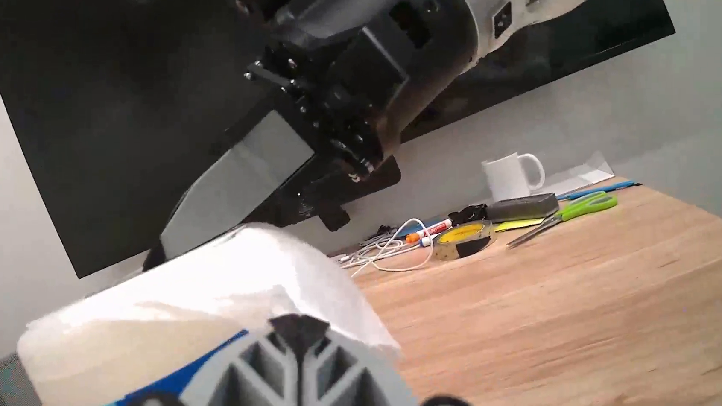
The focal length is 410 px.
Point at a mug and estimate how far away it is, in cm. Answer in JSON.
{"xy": [507, 177], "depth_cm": 83.8}
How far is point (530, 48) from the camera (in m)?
0.770
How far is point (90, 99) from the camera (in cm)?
108.9
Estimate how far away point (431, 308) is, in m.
0.541
